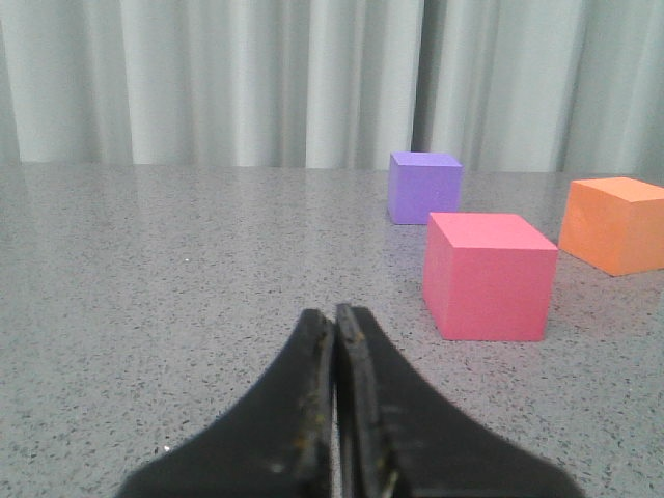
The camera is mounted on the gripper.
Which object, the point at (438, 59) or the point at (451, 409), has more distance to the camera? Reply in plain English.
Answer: The point at (438, 59) is farther.
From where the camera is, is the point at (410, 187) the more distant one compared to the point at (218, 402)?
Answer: Yes
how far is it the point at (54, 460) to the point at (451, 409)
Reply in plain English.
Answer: That's roughly 202 millimeters.
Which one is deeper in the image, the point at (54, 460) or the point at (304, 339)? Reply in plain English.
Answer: The point at (54, 460) sits farther back.
